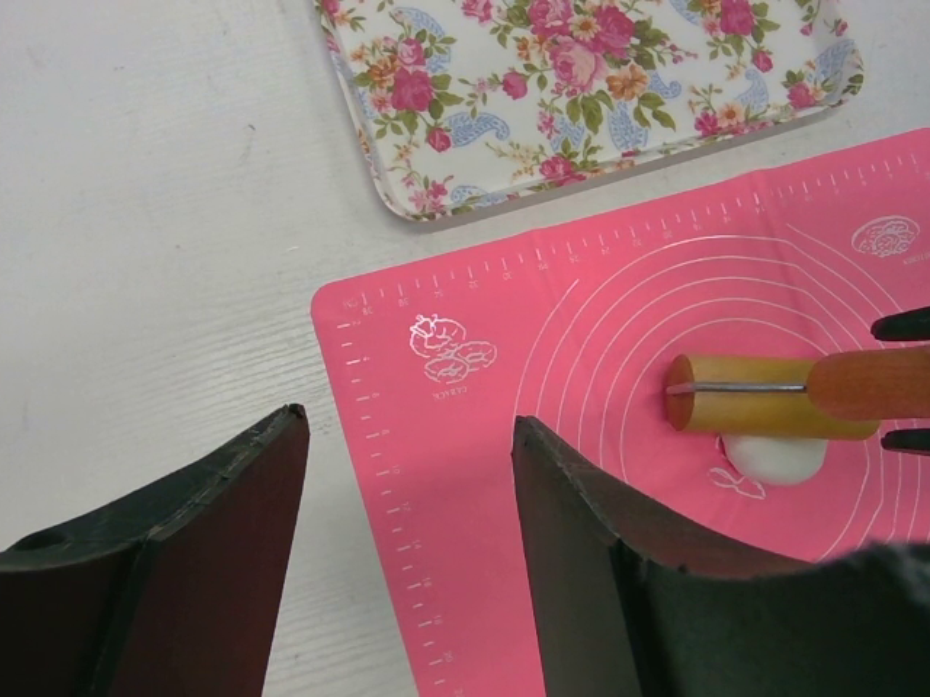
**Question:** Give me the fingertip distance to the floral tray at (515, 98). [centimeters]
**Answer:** roughly 26.0 centimeters

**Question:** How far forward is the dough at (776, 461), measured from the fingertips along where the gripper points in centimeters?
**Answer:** Approx. 8.7 centimeters.

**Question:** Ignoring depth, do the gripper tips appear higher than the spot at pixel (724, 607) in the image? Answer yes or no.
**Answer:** Yes.

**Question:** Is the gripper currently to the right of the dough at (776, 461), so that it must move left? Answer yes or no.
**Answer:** No

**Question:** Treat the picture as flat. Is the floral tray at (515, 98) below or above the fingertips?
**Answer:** Above.

